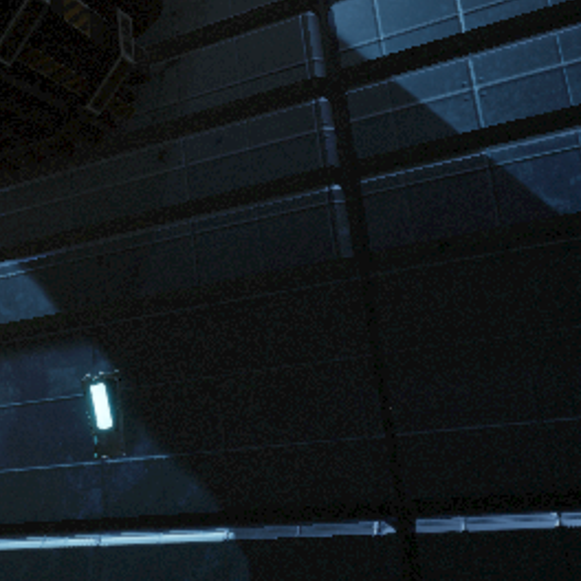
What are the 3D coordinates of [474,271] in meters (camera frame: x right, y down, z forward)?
(1.66, -0.18, 6.54)

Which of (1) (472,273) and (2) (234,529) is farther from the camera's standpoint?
(2) (234,529)

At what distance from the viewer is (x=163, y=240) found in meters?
7.45

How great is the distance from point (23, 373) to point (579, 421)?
19.5ft

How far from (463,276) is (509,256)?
44cm

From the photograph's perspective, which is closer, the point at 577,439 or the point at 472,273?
the point at 577,439

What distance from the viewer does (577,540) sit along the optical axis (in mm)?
5870

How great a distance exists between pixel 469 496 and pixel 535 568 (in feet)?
2.45

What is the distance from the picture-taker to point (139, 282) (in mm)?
7511

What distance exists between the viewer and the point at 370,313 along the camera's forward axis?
23.1 feet

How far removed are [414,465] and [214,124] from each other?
13.4 ft

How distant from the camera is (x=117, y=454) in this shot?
25.1 feet

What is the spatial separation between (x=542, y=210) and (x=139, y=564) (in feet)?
17.0

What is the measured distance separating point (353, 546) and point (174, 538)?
185cm

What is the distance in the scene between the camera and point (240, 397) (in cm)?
721

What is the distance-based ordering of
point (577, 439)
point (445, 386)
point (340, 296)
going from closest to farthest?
1. point (577, 439)
2. point (445, 386)
3. point (340, 296)

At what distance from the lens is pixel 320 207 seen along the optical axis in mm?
6878

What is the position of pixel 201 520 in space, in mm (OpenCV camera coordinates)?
(-954, 2406, 7468)

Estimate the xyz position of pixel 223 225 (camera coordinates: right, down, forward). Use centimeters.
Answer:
(-71, -68, 722)

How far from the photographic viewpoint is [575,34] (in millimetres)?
6215

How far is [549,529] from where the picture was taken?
19.5 ft

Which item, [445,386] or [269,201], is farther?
[269,201]

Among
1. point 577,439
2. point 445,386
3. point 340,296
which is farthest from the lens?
point 340,296
